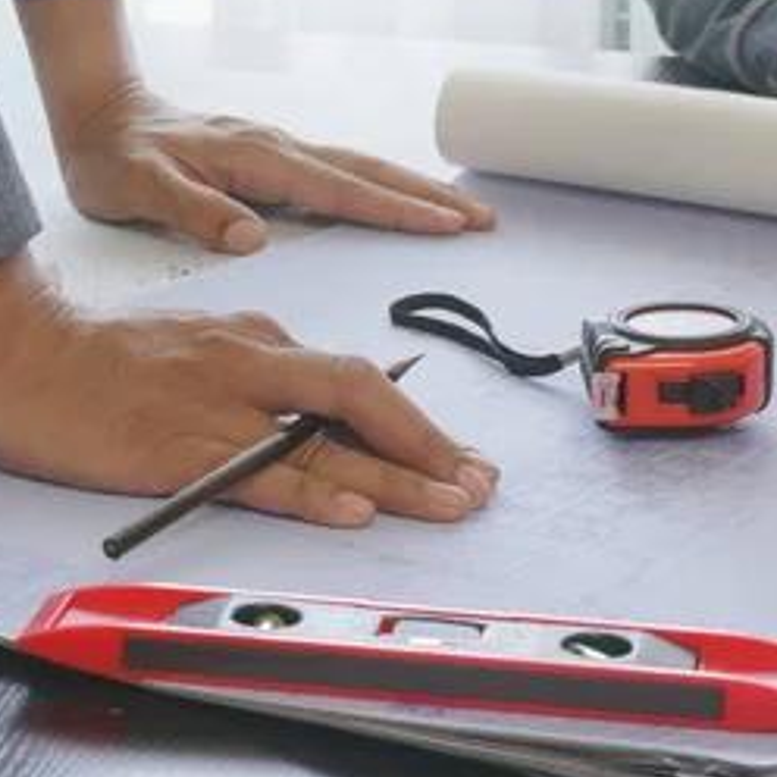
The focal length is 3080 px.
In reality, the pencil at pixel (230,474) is 8 mm wide.
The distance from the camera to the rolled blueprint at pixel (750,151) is 1377 mm.
